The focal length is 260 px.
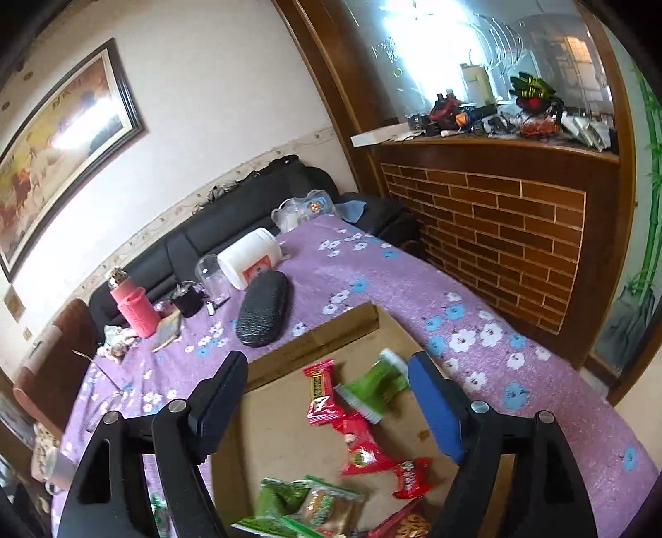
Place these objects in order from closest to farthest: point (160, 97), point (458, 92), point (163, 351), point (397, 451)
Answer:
point (397, 451) → point (163, 351) → point (458, 92) → point (160, 97)

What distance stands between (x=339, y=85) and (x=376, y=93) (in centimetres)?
20.7

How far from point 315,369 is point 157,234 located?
1668 millimetres

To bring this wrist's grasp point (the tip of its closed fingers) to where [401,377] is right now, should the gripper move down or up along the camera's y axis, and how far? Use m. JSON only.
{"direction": "down", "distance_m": 0.042}

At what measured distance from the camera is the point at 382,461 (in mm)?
155

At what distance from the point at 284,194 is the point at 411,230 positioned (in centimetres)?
76.8

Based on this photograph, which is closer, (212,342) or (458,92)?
(212,342)

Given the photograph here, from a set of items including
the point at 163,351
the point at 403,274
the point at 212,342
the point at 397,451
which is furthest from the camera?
the point at 163,351

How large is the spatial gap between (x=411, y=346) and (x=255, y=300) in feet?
0.791

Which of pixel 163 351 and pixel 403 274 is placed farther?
pixel 163 351

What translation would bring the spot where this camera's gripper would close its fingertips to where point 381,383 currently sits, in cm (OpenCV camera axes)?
(4.4, 4.4, 6.6)

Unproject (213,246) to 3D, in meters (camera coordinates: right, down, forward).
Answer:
(-0.660, -0.229, 1.365)

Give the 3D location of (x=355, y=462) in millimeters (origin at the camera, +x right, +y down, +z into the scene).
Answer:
(22, 133, 158)

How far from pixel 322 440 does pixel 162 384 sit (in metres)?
0.308

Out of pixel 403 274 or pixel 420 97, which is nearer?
pixel 403 274

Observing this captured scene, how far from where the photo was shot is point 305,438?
205 millimetres

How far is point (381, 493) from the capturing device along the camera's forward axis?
0.141 m

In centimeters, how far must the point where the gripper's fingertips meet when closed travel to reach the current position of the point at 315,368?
13.4

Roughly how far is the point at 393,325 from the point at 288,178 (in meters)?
1.391

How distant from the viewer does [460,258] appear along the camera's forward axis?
0.935m

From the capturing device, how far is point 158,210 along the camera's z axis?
1353mm

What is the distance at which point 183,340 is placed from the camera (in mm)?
427

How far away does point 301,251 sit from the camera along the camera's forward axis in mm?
518

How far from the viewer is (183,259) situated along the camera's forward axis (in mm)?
1303

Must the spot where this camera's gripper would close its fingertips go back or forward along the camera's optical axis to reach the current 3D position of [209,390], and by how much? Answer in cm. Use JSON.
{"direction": "back", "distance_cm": 5.0}

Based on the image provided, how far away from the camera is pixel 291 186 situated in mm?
1423

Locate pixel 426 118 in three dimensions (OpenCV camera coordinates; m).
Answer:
(0.447, -0.752, 0.896)
